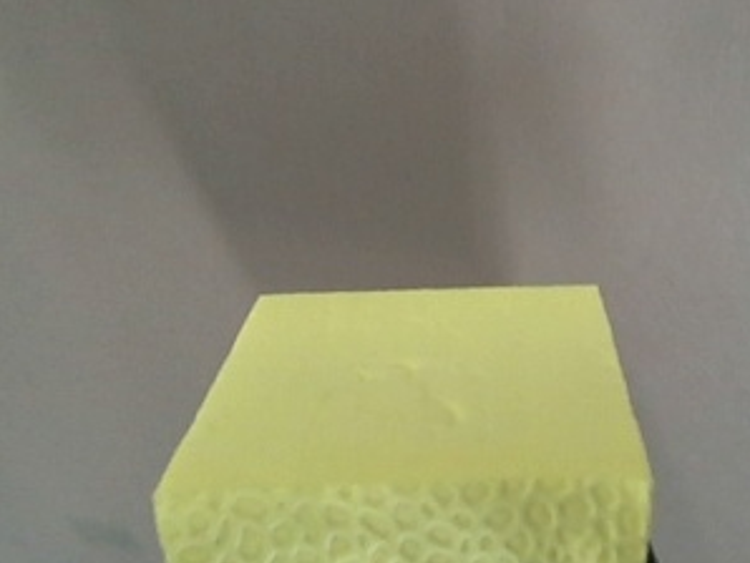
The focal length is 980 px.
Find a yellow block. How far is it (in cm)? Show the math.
Pixel: (403, 498)
Edge pixels: (167, 555), (643, 555)
Apparent size = 643 - 167 = 476 px
Physical size ~ 5.7 cm
Distance = focal length * physical size / apparent size = 980 * 5.7 / 476 = 11.7 cm
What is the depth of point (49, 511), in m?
0.290
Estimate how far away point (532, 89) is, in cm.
23.5
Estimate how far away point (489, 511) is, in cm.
11.4
